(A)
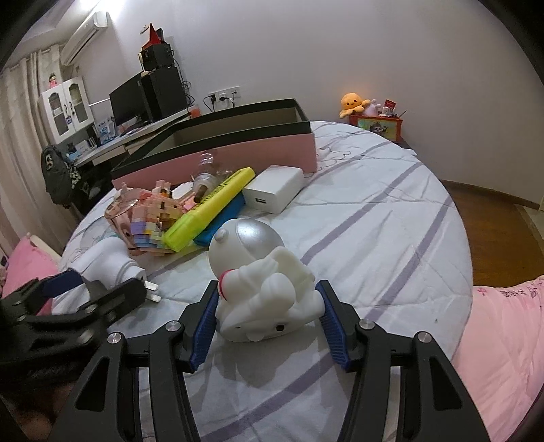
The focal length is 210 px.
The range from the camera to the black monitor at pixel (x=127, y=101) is 47.5 inches.
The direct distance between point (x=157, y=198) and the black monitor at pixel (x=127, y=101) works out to 73.6 inches.
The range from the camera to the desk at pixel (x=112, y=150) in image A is 44.5 inches.
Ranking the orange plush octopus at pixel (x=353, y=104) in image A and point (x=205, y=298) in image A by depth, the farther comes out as the orange plush octopus at pixel (x=353, y=104) in image A.
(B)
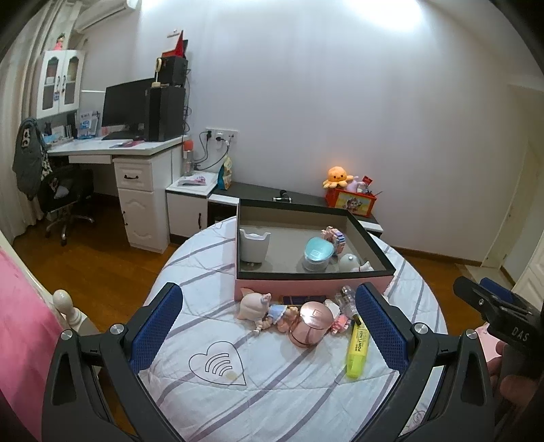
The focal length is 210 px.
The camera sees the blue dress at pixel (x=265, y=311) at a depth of 10.4 inches.
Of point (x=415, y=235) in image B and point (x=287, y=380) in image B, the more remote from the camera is point (x=415, y=235) in image B.
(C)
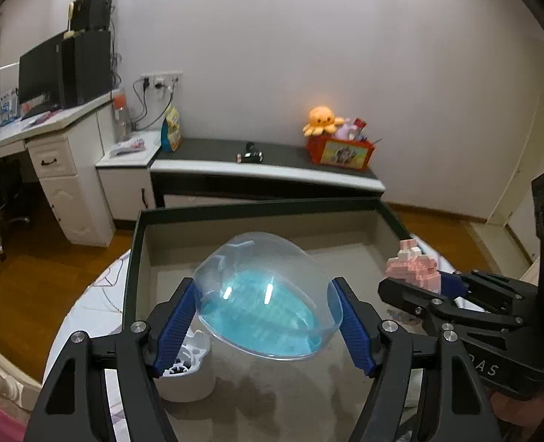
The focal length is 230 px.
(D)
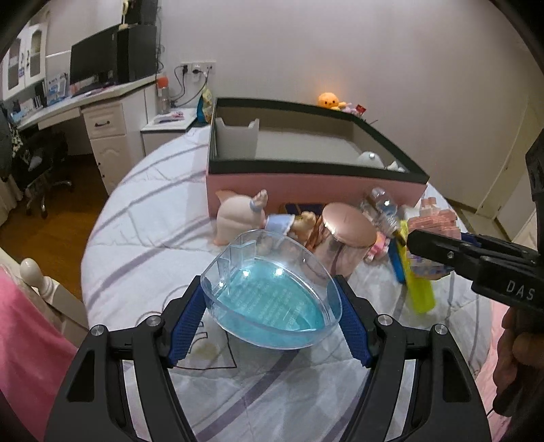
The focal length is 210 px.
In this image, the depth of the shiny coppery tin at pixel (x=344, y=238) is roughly 5.1 inches.
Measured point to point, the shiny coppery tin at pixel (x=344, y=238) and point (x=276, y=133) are 11.0 inches apart.
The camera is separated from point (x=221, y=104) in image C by 42.7 inches.
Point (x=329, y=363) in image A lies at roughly 3.4 inches from the camera.
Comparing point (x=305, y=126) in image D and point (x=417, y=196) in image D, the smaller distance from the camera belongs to point (x=417, y=196) in image D.
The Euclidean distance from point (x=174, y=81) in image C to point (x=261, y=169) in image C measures 27.1 inches.
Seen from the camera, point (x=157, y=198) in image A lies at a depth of 6.0 inches.
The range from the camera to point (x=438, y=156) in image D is 56.6 inches.
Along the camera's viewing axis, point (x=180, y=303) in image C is 3.5 inches out.
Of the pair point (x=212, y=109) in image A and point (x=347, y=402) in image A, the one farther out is point (x=212, y=109) in image A.
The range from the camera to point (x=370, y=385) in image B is 7.4 inches.
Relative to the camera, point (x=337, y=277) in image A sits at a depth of 4.8 inches.
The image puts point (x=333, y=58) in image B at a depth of 42.2 inches.
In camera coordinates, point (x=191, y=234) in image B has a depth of 55.4 inches.
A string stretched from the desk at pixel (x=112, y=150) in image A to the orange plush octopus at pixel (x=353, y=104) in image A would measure 64.4 inches.
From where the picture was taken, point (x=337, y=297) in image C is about 4.0 inches away.
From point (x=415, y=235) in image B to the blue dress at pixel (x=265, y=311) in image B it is 80.7 inches.
